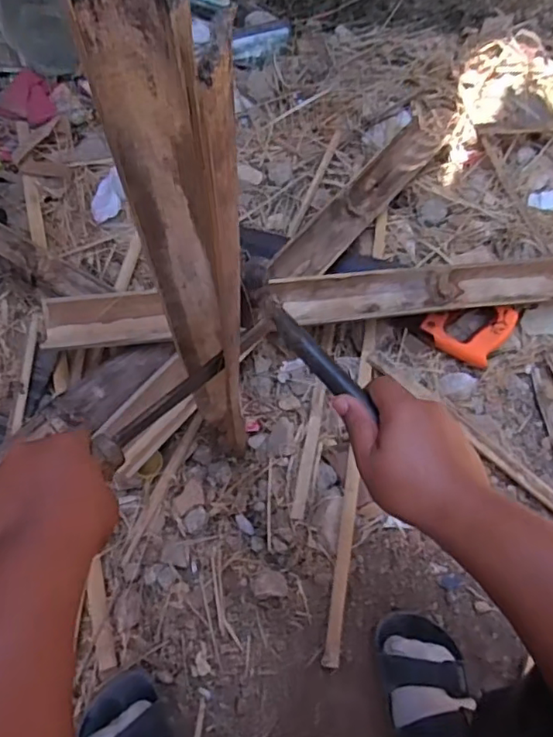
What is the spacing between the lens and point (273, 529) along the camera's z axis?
0.751 m

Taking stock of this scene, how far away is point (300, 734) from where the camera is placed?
67.0 cm

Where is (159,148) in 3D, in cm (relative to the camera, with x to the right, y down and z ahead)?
(-6.9, -12.9, 33.7)

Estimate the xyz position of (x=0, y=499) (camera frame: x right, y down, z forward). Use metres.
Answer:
(-0.170, 0.081, 0.355)

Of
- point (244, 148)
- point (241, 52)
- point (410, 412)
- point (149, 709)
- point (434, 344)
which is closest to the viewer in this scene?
point (410, 412)

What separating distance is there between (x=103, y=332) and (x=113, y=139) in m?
0.471

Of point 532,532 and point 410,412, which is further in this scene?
point 410,412

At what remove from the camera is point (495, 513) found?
362 mm

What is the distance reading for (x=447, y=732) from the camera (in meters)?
0.598

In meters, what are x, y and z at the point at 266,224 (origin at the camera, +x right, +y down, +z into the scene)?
(-0.016, -0.241, 0.966)

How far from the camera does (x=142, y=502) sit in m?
0.760

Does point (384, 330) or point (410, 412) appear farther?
point (384, 330)

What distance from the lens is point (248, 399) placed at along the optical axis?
0.831 meters

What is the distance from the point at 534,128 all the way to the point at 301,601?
93.9cm

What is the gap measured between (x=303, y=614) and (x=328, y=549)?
8.6 cm

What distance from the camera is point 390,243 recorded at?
3.141 ft

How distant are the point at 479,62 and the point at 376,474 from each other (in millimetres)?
1092

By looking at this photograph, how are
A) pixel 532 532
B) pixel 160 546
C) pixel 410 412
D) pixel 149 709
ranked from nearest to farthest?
pixel 532 532
pixel 410 412
pixel 149 709
pixel 160 546

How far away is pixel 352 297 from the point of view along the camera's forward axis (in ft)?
2.715

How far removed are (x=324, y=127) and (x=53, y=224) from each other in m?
0.530

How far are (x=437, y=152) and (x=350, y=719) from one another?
2.917 ft

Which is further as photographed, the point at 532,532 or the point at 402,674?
the point at 402,674

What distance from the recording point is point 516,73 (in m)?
1.164
